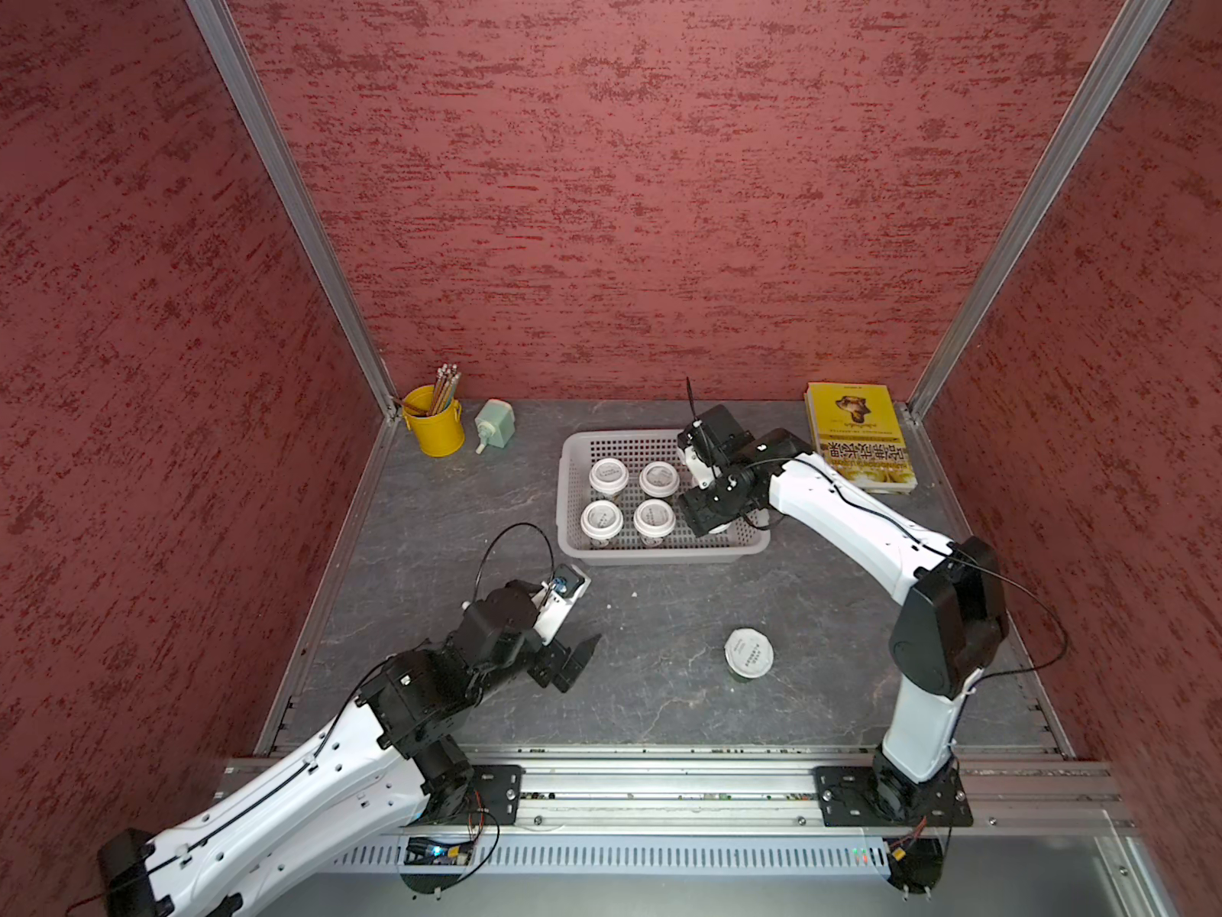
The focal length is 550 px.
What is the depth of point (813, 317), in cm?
109.9
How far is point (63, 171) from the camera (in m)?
0.55
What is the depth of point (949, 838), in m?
0.71
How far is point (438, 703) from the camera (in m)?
0.52
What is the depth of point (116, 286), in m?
0.60
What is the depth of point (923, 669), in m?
0.51
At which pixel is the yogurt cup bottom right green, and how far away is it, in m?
(748, 652), 0.823 m
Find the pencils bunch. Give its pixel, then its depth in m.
(446, 380), 1.042 m
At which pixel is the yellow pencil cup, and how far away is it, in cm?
(440, 434), 110.5 cm
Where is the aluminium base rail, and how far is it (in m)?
(674, 790), 0.768 m
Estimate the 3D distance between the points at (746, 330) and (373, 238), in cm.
71.5
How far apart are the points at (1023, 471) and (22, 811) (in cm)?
134.2
